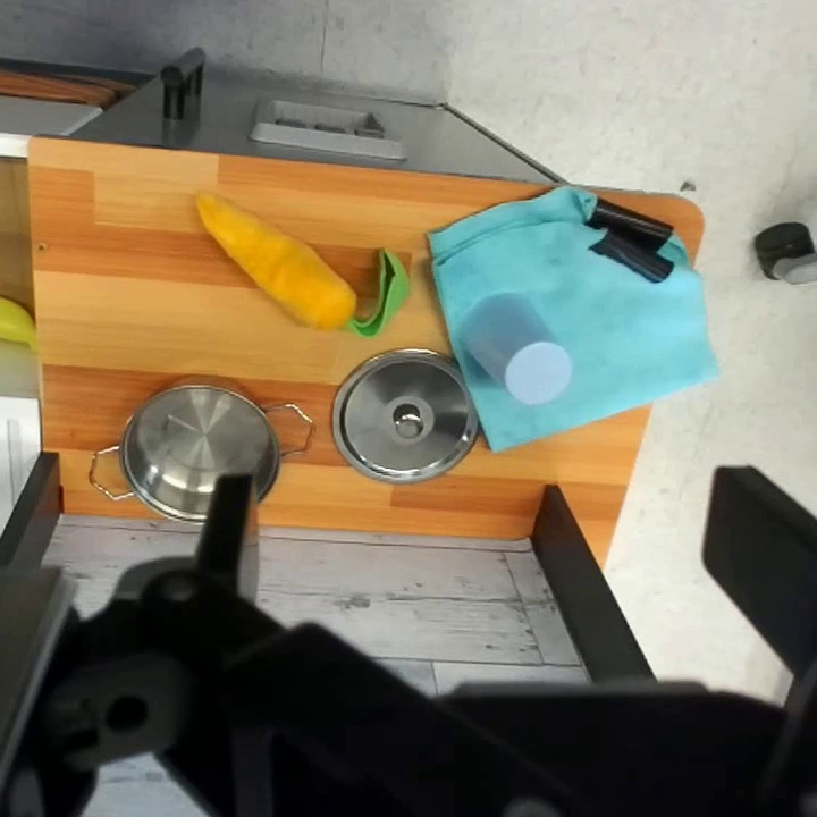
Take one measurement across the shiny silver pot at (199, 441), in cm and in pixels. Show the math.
Real size ≈ 9.7 cm
Edges: (179, 519), (224, 379)
Size in pixels = √((224 − 179)² + (519 − 379)²) = 147 px
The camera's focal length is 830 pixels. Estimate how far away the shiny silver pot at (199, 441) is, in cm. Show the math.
Distance from the camera = focal length × real size / size in pixels = 830 × 9.7 / 147 = 54.8 cm
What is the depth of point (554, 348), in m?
0.432
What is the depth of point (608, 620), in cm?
44.5
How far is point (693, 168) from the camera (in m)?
0.988
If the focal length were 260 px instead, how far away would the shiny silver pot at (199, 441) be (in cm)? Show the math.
Distance from the camera = focal length × real size / size in pixels = 260 × 9.7 / 147 = 17.2 cm
